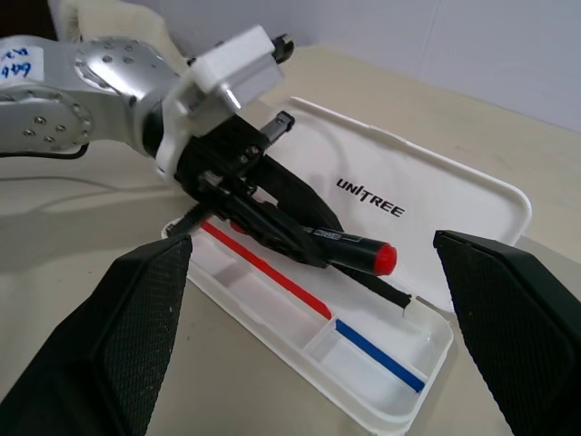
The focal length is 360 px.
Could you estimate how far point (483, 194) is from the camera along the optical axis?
0.792 ft

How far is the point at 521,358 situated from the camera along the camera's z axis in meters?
0.07

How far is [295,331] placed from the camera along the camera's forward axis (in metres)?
0.23

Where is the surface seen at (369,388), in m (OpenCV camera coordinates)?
(0.047, 0.097, 0.201)

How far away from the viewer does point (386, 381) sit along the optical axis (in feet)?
0.67

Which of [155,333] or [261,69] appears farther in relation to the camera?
[261,69]

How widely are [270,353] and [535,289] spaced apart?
0.577 ft

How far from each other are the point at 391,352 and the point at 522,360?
162 mm

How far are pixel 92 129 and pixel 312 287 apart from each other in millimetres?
177

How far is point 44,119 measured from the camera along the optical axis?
0.21m

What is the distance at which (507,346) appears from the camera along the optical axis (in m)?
0.07

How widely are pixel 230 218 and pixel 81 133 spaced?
4.28 inches

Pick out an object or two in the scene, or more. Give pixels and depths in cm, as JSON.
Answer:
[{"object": "tray", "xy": [426, 359], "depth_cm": 21.2}, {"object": "thin red-and-blue stick", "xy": [272, 273], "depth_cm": 25.3}]

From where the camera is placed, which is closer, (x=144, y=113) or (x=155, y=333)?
(x=155, y=333)

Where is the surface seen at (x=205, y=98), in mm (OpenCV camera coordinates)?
(-38, -56, 167)

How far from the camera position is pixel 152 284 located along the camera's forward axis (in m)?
0.07

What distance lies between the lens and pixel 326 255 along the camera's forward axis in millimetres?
211

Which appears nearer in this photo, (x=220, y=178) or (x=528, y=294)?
(x=528, y=294)
